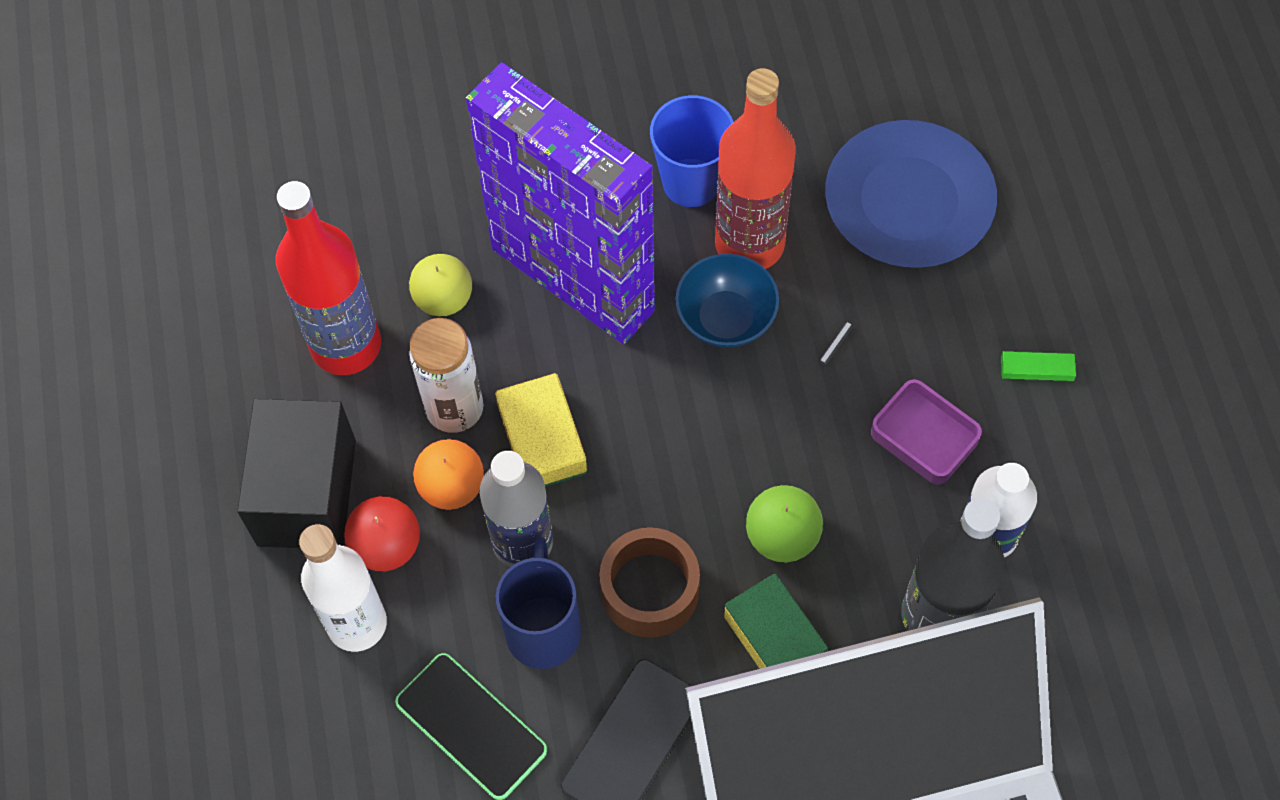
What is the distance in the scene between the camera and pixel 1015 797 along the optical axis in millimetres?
1750

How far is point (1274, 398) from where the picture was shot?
6.343 ft

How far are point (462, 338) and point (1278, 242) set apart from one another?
2.931ft

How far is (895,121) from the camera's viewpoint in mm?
2063

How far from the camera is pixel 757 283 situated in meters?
1.975

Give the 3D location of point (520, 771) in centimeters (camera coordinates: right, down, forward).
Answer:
(-11.4, 35.4, 177.1)

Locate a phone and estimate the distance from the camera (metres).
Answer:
(471, 726), 1.790 metres

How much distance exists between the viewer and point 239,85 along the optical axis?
2115 mm

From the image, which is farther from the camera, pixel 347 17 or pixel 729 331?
pixel 347 17

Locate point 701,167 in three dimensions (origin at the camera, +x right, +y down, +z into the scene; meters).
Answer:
(0.064, -0.243, 1.942)

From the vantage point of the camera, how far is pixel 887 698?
167.6 cm

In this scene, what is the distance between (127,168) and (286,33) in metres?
0.243

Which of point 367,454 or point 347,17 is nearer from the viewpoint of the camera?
point 367,454

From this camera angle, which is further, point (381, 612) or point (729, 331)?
point (729, 331)

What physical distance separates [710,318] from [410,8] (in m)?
0.532

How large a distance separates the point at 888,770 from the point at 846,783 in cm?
4.1

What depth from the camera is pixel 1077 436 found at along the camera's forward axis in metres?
1.918

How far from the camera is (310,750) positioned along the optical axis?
5.876ft

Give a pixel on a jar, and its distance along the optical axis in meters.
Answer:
(446, 375), 1.807 meters
